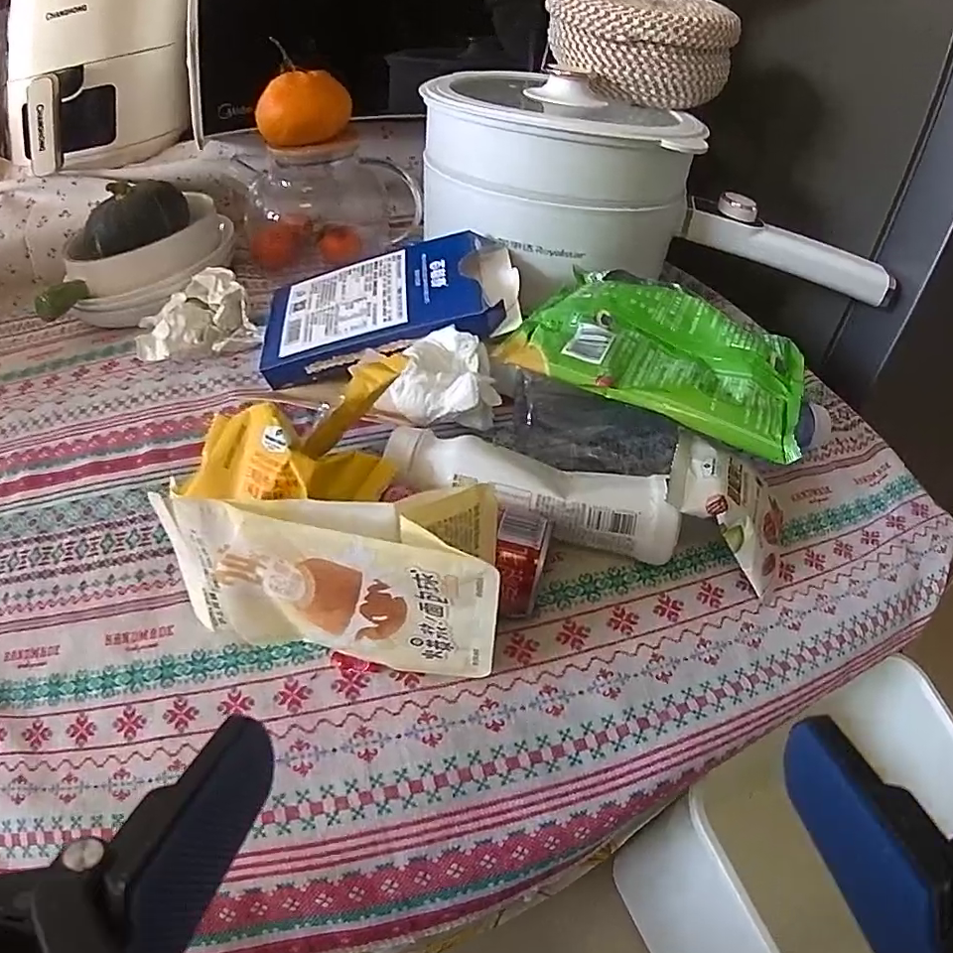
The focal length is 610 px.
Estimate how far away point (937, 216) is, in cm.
38.9
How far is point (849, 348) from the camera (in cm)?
54.2
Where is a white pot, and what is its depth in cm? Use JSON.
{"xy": [539, 165], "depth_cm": 35.6}
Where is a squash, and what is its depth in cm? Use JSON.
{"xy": [142, 214], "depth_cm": 37.7}
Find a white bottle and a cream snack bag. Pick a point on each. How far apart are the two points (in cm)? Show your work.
White bottle: pixel (594, 510), depth ≈ 30.5 cm
Cream snack bag: pixel (345, 577), depth ≈ 23.5 cm
Offset in the image plane ≈ 11.0 cm
Depth offset = 30.5 - 23.5 = 7.0 cm
Total distance = √(offset in the image plane² + depth offset²) = √(11.0² + 7.0²) = 13.0 cm
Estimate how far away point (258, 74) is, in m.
0.395
